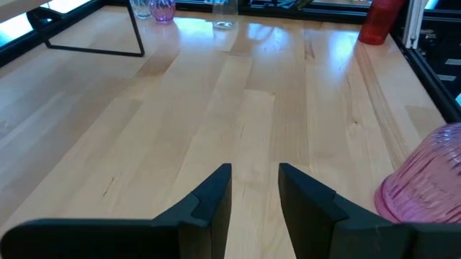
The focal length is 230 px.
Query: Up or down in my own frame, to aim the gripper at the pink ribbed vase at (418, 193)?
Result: Down.
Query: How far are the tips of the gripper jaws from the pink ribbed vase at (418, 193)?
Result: 15.8 cm.
